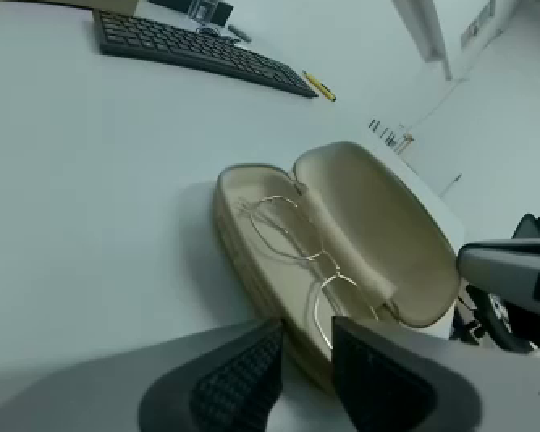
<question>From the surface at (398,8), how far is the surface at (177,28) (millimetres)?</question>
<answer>Roughly 1465 millimetres</answer>
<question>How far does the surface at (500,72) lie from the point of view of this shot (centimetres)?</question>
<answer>Roughly 167.1 centimetres</answer>
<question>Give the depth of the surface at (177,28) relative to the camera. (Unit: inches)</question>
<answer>Roughly 12.7 inches</answer>
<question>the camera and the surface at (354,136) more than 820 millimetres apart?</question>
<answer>No</answer>
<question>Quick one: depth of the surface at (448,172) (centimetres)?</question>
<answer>Roughly 234.4 centimetres</answer>
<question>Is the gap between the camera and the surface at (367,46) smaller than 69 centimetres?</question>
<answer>No</answer>
